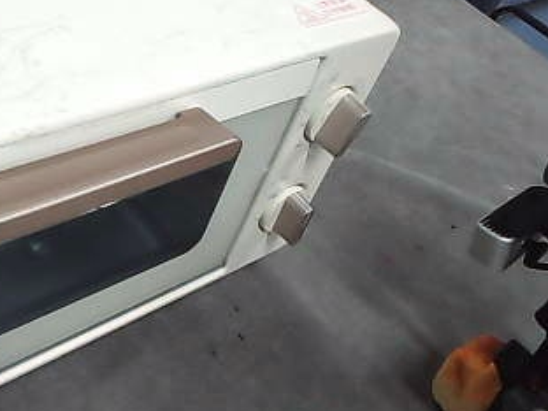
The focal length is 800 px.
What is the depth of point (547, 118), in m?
0.84
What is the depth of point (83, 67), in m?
0.31
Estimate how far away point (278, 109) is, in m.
0.40
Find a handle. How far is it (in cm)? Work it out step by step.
Position in the image: (76, 178)
Edges: (64, 152), (83, 215)
Apparent size = sqrt((83 - 64)^2 + (215 - 152)^2) = 66 px
Physical size ≈ 2.5 cm
Depth = focal length * physical size / apparent size = 800 * 2.5 / 66 = 30.3 cm
